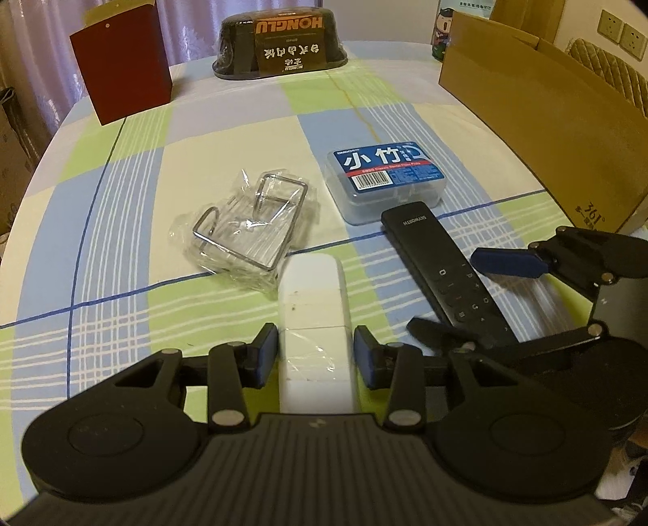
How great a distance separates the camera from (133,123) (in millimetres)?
299

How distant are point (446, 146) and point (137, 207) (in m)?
0.300

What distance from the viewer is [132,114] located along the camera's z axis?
31.2cm

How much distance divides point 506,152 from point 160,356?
0.368 metres

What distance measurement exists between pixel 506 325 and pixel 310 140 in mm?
227

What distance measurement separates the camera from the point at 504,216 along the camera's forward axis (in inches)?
8.88

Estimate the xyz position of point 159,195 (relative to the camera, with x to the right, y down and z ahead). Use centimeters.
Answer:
(-13.3, -5.3, 22.8)

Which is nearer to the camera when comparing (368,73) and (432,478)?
(432,478)

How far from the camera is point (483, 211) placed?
227 millimetres

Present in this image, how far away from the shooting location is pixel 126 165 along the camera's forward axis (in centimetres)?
25.2

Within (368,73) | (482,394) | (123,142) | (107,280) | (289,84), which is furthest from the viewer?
(368,73)

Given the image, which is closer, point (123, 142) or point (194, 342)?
point (194, 342)

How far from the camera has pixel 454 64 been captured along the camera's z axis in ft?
1.066

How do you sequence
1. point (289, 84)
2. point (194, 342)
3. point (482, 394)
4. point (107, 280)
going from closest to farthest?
1. point (482, 394)
2. point (194, 342)
3. point (107, 280)
4. point (289, 84)

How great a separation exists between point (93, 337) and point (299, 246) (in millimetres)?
158

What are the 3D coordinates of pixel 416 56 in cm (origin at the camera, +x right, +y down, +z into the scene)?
(18.5, -37.5, 45.0)

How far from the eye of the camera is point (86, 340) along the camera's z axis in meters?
0.155

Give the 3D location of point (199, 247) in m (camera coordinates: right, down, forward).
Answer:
(-0.081, -0.007, 0.196)

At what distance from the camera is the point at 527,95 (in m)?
0.231

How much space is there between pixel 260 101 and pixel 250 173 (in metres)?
0.133

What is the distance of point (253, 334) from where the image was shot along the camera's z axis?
0.167 metres

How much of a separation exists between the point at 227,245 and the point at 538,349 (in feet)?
0.593

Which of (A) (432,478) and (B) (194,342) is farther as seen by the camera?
(B) (194,342)
